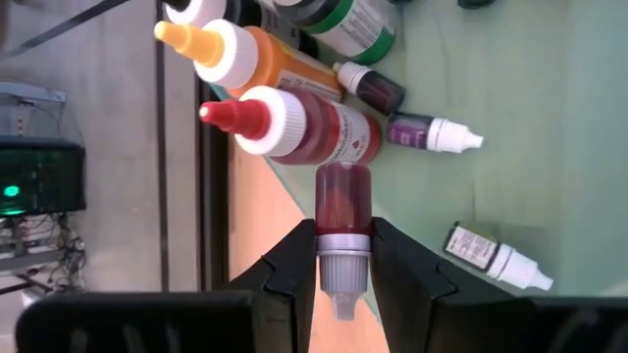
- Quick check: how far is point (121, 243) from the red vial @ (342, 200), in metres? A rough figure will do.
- ~2.18 m.
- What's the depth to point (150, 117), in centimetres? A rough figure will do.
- ~168 cm.
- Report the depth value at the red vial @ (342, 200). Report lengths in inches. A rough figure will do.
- ~4 in.
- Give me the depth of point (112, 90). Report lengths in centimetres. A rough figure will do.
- ~188 cm.
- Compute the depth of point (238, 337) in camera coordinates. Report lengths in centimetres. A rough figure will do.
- ~4 cm.
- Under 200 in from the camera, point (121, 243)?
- Yes.
